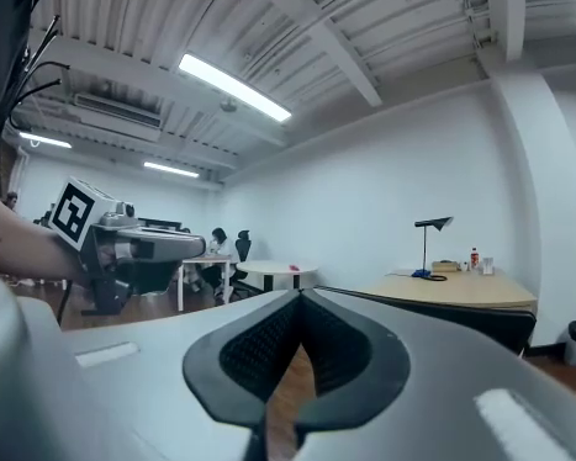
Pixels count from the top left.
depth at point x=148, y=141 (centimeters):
312
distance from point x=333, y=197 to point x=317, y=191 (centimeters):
31
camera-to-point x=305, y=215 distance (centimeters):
292
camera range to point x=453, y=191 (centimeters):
146
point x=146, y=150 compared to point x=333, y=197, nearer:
point x=333, y=197
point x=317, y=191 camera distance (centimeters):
274
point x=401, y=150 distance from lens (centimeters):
182
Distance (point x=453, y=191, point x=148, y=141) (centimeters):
511
